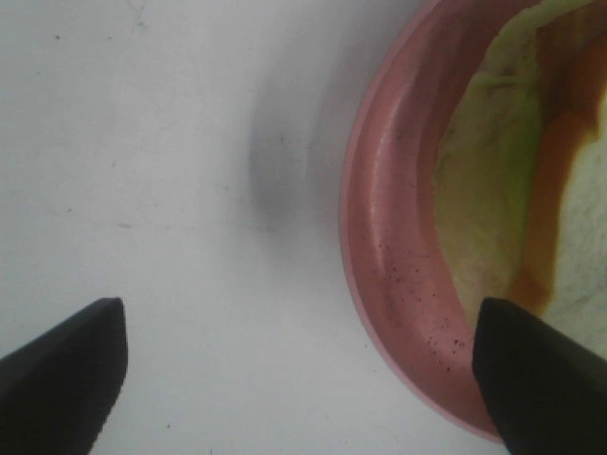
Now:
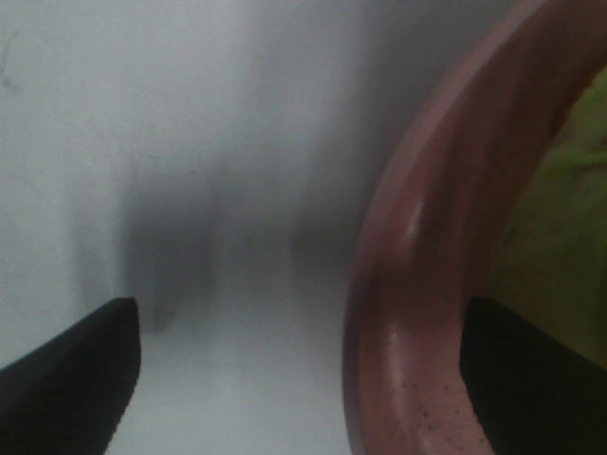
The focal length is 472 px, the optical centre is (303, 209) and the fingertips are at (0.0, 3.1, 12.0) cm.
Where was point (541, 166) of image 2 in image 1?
[469, 85]
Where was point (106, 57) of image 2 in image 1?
out of view
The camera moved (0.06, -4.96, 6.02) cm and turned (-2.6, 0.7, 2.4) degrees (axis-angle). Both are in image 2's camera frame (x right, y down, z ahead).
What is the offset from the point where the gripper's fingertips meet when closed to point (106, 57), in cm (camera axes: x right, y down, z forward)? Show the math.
Match in image 1: out of view, so can't triangulate
Estimated depth ≈ 11.5 cm
Right of the camera = (x − centre x) × depth ÷ focal length = (106 − 303) × 11.5 ÷ 472 = -4.8 cm
Down from the camera = (y − centre y) × depth ÷ focal length = (57 − 209) × 11.5 ÷ 472 = -3.7 cm
Offset = (right, down, depth) − fingertips = (-4.8, -3.7, 11.5) − (0.0, 3.1, 12.0) = (-4.8, -6.8, -0.5) cm
Is that point where the fingertips would close? no
